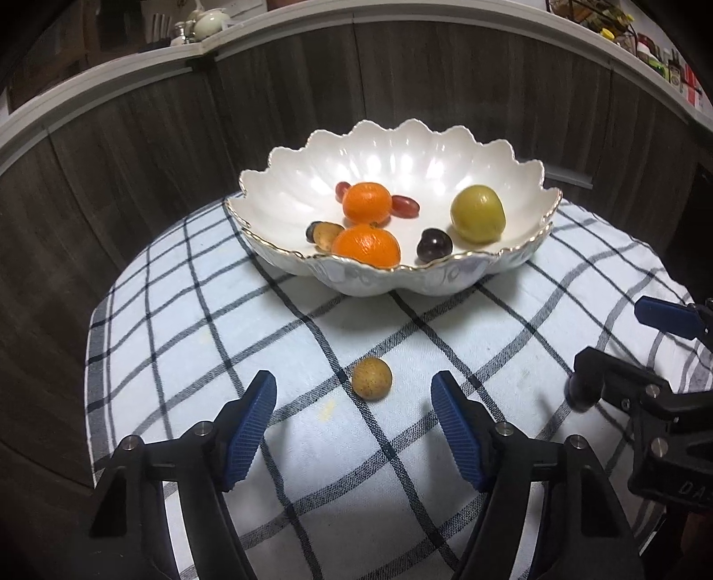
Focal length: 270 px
Operator: How much more distant than the point at x=468, y=102 is the point at x=199, y=138?
Robot: 7.6 centimeters
Operator: How far is the point at x=295, y=403 from me, looking through this camera?
Robot: 15.0 centimeters
Operator: depth of the point at x=366, y=445
Robot: 13.0 centimeters
Operator: Does the point at x=497, y=383 sit beyond the 22 centimeters mark from the camera? Reply YES or NO.
Robot: NO
